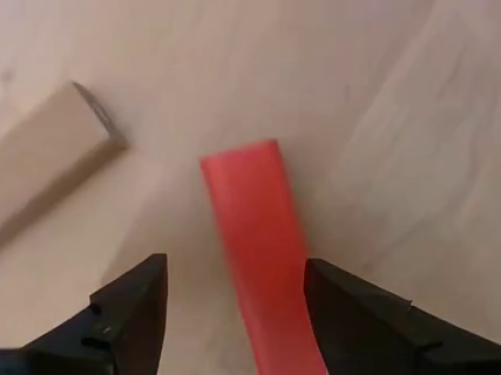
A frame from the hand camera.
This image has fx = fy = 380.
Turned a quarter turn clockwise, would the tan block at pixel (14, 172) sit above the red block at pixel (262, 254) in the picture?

Yes.

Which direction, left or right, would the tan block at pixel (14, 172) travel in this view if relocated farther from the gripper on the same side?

Left.

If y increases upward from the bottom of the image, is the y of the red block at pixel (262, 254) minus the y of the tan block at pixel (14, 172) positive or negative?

Negative.

